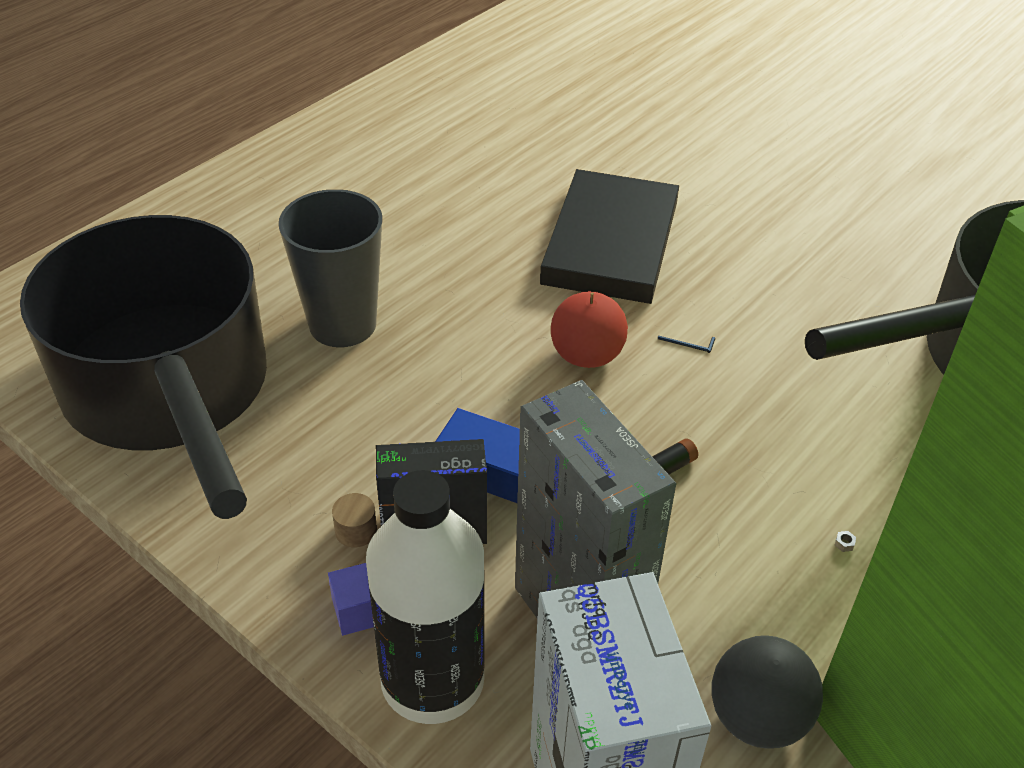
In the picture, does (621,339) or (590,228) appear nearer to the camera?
(621,339)

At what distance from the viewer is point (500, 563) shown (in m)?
0.818

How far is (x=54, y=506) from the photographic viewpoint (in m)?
1.822

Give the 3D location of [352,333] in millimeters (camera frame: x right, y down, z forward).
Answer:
(-131, -41, 959)

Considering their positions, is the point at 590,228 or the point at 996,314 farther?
the point at 590,228

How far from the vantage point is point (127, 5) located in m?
2.943

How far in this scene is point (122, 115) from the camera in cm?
259.4

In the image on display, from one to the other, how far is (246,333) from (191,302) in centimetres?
13.9

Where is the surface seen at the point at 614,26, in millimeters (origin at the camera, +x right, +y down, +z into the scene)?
(119, -413, 1353)

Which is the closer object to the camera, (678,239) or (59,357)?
(59,357)

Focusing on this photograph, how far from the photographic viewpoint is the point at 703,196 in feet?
3.690

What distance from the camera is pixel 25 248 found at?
7.425 feet

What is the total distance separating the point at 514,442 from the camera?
0.854 meters

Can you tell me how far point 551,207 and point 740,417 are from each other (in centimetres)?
30.5

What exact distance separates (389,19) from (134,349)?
2.146 metres

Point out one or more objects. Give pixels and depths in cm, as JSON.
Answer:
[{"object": "bottle", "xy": [427, 603], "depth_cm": 63.8}, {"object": "cube", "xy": [351, 598], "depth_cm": 75.9}]

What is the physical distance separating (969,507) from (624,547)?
18.8 cm

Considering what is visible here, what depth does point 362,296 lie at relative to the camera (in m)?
0.933
